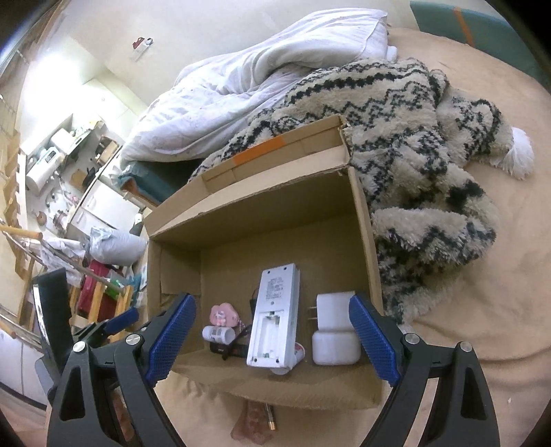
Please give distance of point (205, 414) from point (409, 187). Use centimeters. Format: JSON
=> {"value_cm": 42.3}
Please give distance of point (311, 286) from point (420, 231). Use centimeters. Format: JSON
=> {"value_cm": 13.9}
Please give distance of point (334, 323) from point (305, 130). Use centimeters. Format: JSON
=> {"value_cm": 27.7}
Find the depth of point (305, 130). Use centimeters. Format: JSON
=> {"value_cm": 30.1}
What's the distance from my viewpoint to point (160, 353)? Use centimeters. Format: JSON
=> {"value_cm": 6.7}
